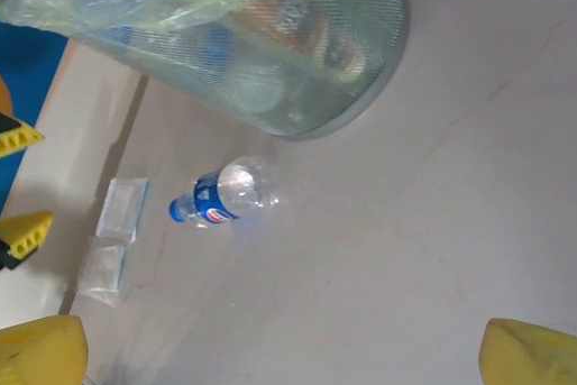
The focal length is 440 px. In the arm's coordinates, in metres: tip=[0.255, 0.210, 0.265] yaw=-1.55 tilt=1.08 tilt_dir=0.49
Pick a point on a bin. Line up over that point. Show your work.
Bin: pixel (357, 36)
Going straight down, the gripper lands at: (548, 374)
Gap right in the image ~ -0.074 m
Gap up in the image ~ 0.265 m
Image right, in the arm's axes = (cos(yaw), sin(yaw)) = (cos(-1.55), sin(-1.55)) = (0.021, -1.000)
Image up, in the arm's axes = (-sin(yaw), cos(yaw)) = (1.000, 0.021)
Move = gap right * image right + gap up * image up = -0.074 * (0.021, -1.000) + 0.265 * (1.000, 0.021) = (0.263, 0.080) m
New position = tip + move = (0.255, 0.210) + (0.263, 0.080) = (0.518, 0.290) m
Distance to move = sqrt(0.263**2 + 0.080**2) = 0.275 m
Lined up before the move (within 0.02 m)? 0.275 >= 0.02, so no
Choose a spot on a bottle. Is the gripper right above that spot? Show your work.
Bottle: pixel (224, 193)
Going straight down, the gripper lands at: (548, 374)
Gap right in the image ~ -0.241 m
Gap up in the image ~ 0.168 m
Image right, in the arm's axes = (cos(yaw), sin(yaw)) = (cos(-1.55), sin(-1.55)) = (0.021, -1.000)
Image up, in the arm's axes = (-sin(yaw), cos(yaw)) = (1.000, 0.021)
Move = gap right * image right + gap up * image up = -0.241 * (0.021, -1.000) + 0.168 * (1.000, 0.021) = (0.163, 0.245) m
New position = tip + move = (0.255, 0.210) + (0.163, 0.245) = (0.418, 0.455) m
Distance to move = sqrt(0.163**2 + 0.245**2) = 0.294 m
Lined up (within 0.02 m)? 0.294 >= 0.02, so no
